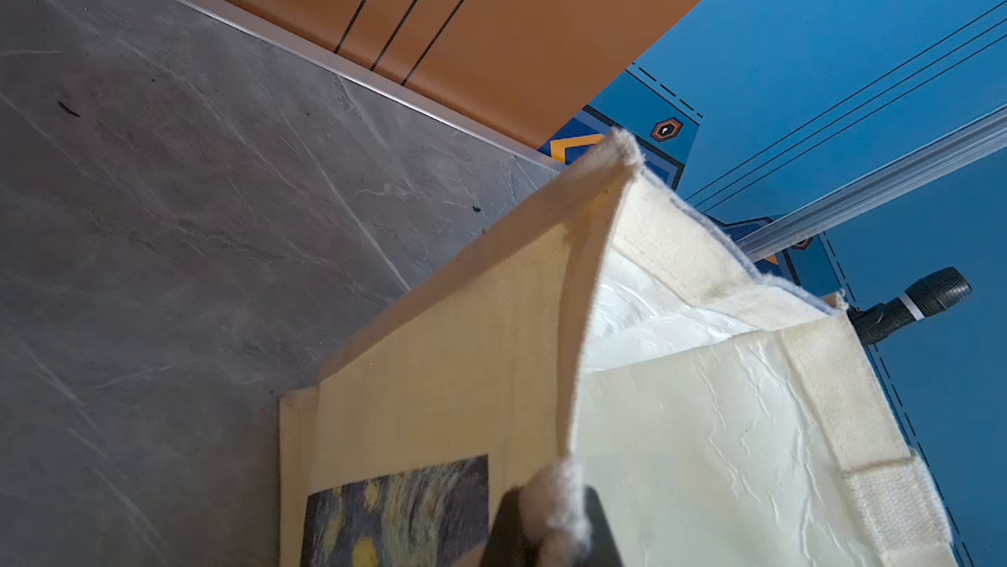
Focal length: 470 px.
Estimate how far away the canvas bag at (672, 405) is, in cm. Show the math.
Physical size ~ 35.0 cm
Edges: (281, 405), (886, 405)
Size in the image = 886 - 281 = 605 px
Distance = focal length * physical size / size in the image = 470 * 35.0 / 605 = 27.2 cm
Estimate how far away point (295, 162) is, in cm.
37.6
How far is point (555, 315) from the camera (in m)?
0.114
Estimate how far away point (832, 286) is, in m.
0.946
